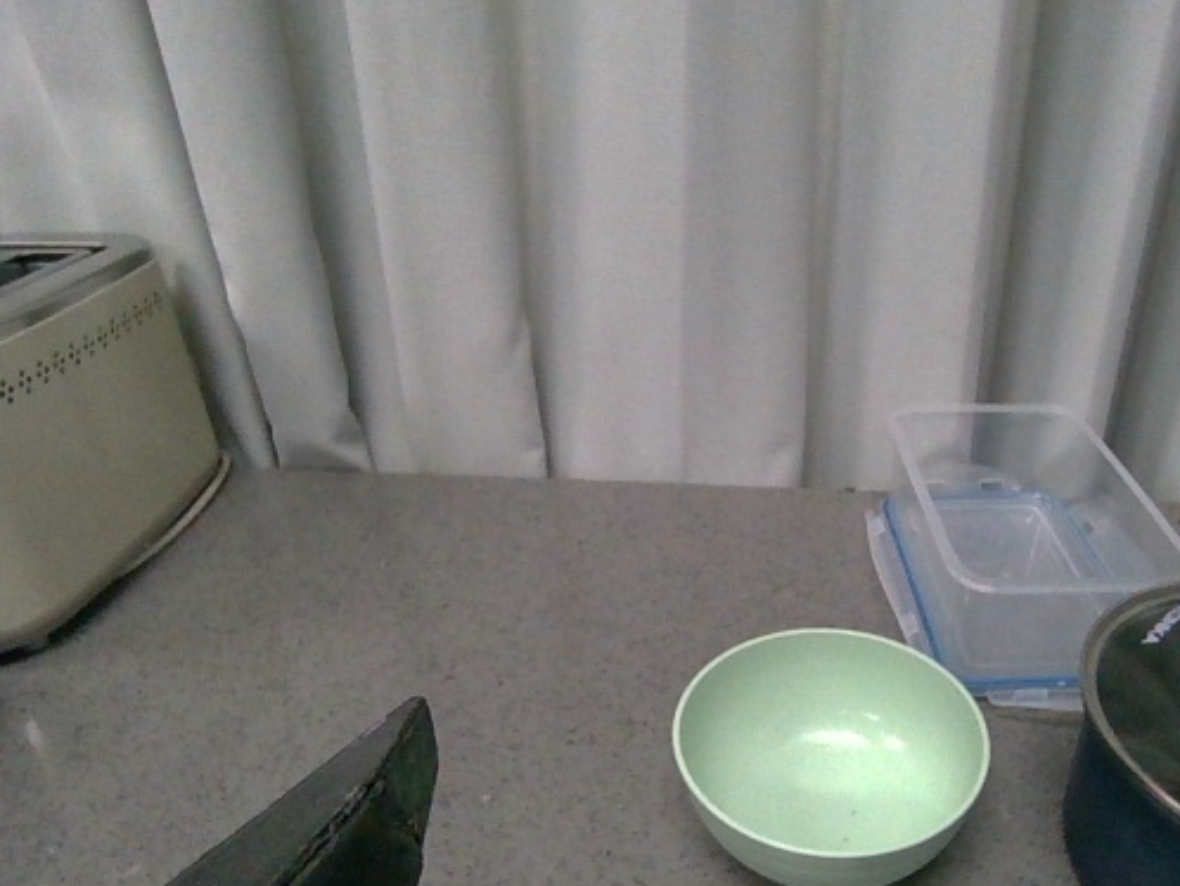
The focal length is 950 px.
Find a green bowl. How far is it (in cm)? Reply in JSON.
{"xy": [830, 747], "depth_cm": 45.9}
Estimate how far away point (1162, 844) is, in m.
0.343
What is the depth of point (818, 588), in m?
0.590
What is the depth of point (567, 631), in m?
0.557
